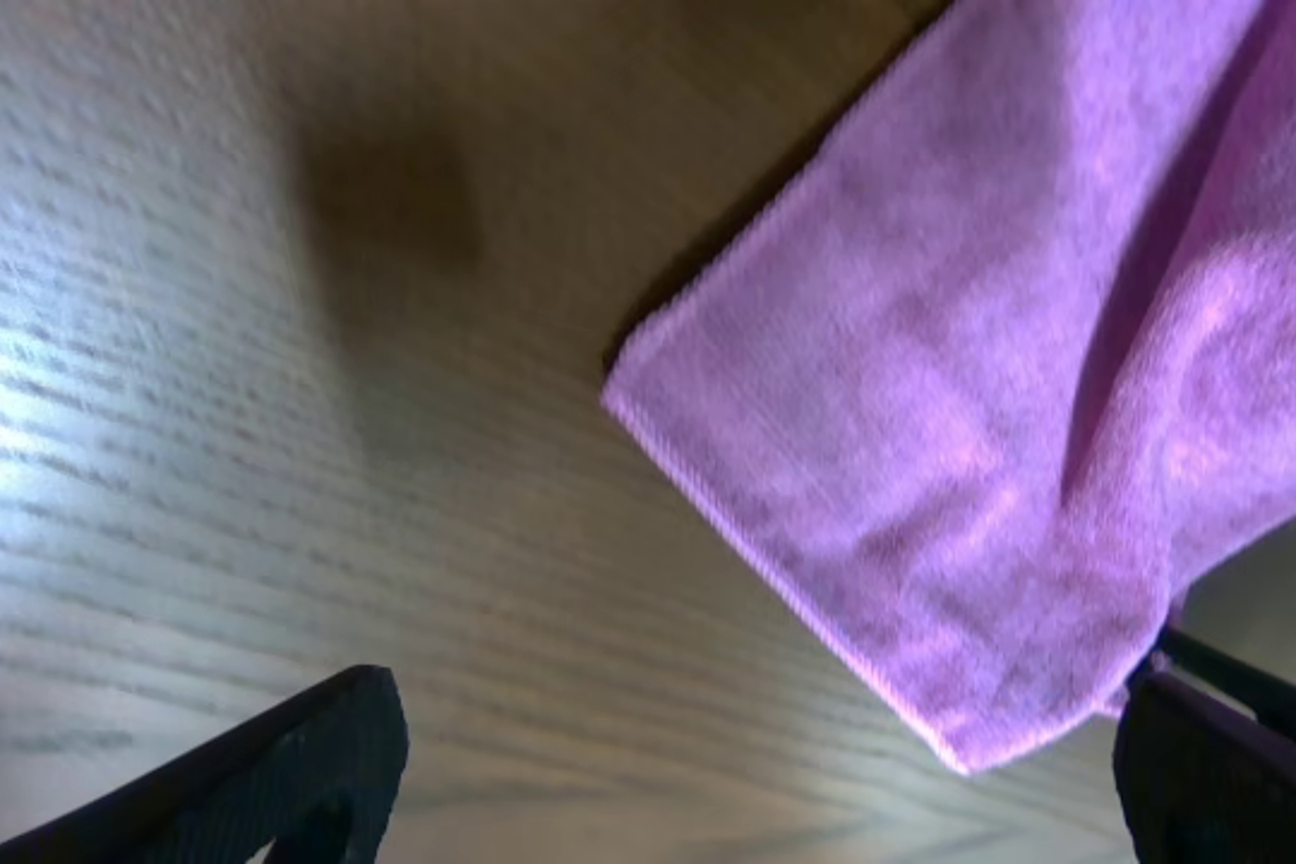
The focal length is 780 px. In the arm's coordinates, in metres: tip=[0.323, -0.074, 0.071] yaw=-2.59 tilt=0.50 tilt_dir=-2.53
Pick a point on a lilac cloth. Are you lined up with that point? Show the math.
Lilac cloth: pixel (1112, 298)
Spot straight below the gripper: (556, 449)
Offset right in the picture ~ 0.156 m
Offset up in the picture ~ 0.015 m
Picture right, in the arm's axes = (cos(yaw), sin(yaw)) = (cos(-2.59), sin(-2.59)) = (-0.852, -0.524)
Picture up, in the arm's axes = (-sin(yaw), cos(yaw)) = (0.524, -0.852)
Move = offset right * picture right + offset up * picture up = 0.156 * (-0.852, -0.524) + 0.015 * (0.524, -0.852) = (-0.125, -0.095) m
Goal = tip + move = (0.323, -0.074) + (-0.125, -0.095) = (0.198, -0.169) m
Length of the move = sqrt((-0.125)**2 + (-0.095)**2) = 0.157 m
Lined up (within 0.02 m)? 0.157 >= 0.02, so no
